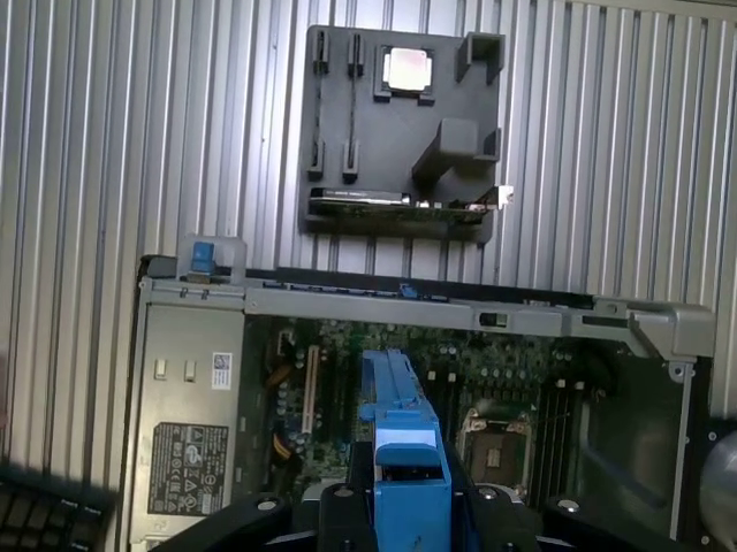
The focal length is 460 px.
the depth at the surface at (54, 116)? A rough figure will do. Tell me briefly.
The surface at (54, 116) has a depth from the camera of 18 inches.
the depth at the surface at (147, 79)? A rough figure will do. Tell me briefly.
The surface at (147, 79) has a depth from the camera of 18 inches.
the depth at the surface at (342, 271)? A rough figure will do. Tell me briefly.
The surface at (342, 271) has a depth from the camera of 19 inches.
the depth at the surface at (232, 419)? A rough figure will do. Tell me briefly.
The surface at (232, 419) has a depth from the camera of 12 inches.
